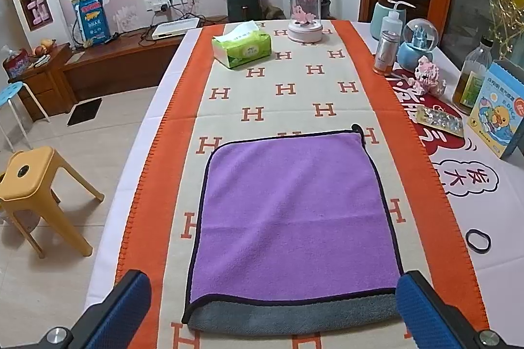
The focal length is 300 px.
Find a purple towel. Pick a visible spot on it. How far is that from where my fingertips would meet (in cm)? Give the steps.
Where the fingertips would meet: pixel (270, 266), depth ≈ 13.1 cm
Purple towel: pixel (294, 215), depth ≈ 43.8 cm
Forward = object depth − fingertip depth = 43.8 − 13.1 = 30.7 cm
Right of the fingertips ≈ 3.6 cm
Down from the fingertips ≈ 0.4 cm
Distance = √(forward² + right² + down²) = √(30.7² + 3.6² + 0.4²) = 30.9 cm
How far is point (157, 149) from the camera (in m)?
0.544
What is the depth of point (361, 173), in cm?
48.1
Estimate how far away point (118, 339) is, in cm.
8.0
